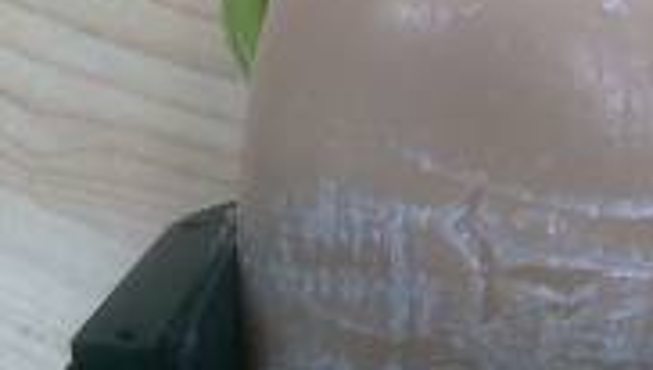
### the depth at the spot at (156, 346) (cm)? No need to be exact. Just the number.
7

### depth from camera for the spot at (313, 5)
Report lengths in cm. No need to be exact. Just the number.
7

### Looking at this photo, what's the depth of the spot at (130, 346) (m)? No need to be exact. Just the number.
0.07

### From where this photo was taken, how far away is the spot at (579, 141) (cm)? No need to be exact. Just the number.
6

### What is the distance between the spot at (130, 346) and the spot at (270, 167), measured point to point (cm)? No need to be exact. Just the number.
2

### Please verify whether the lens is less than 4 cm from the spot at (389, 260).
no

